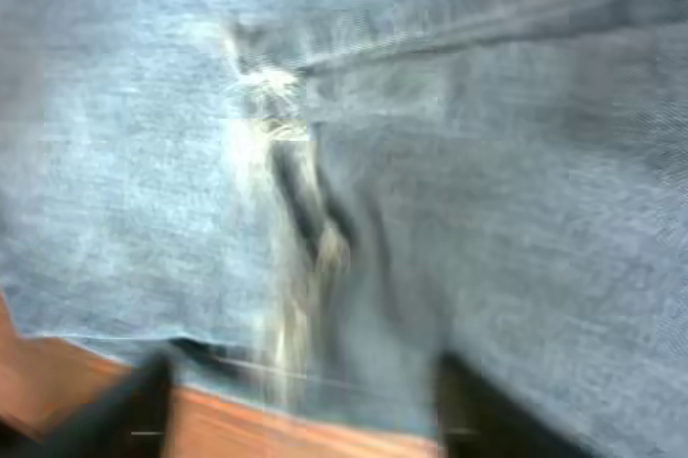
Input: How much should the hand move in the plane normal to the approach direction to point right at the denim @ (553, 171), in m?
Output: 0.082 meters to the right; 0.023 meters up
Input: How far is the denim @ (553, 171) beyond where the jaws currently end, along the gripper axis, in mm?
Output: About 66 millimeters
